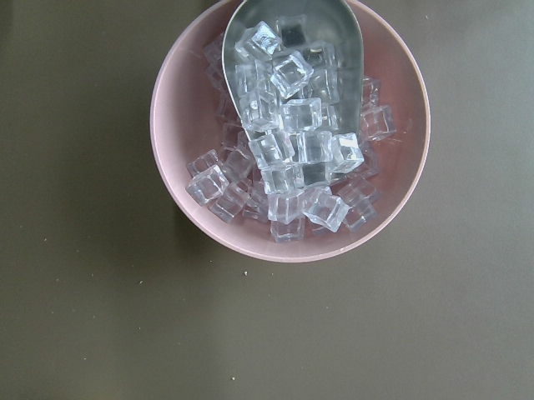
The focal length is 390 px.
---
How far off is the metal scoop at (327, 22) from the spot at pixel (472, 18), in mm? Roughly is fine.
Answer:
Between the spot at pixel (472, 18) and the metal scoop at (327, 22), the distance is 201 mm.
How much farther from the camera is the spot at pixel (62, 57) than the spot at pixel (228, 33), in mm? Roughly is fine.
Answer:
The camera's distance to the spot at pixel (62, 57) is greater than its distance to the spot at pixel (228, 33) by 99 mm.
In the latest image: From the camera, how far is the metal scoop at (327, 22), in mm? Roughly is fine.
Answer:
Seen from the camera, the metal scoop at (327, 22) lies at a depth of 274 mm.
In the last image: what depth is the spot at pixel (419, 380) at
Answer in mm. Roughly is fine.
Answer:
Looking through the camera, the spot at pixel (419, 380) is about 371 mm away.
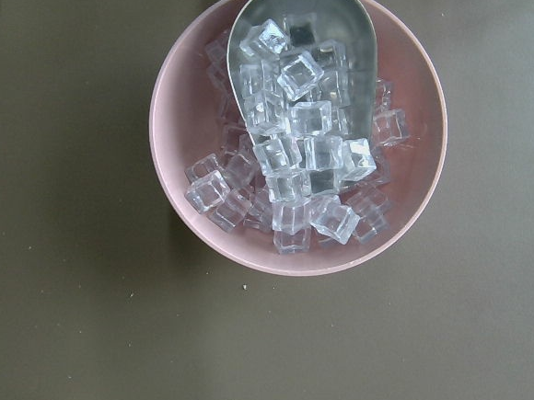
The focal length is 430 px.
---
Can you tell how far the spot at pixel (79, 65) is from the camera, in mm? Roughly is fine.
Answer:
The depth of the spot at pixel (79, 65) is 374 mm.
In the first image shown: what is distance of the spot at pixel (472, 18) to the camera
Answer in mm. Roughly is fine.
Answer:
From the lens, the spot at pixel (472, 18) is about 381 mm away.
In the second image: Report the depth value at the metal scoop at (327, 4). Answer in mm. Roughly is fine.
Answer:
Along the camera's viewing axis, the metal scoop at (327, 4) is 280 mm out.
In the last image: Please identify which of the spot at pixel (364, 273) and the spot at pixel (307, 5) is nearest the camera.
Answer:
In the comparison between the spot at pixel (364, 273) and the spot at pixel (307, 5), the closer to the camera is the spot at pixel (307, 5).
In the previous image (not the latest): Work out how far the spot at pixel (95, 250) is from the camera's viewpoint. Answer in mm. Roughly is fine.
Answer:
The estimated depth of the spot at pixel (95, 250) from the camera is 363 mm.
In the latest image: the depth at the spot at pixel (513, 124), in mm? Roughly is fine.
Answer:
Along the camera's viewing axis, the spot at pixel (513, 124) is 392 mm out.
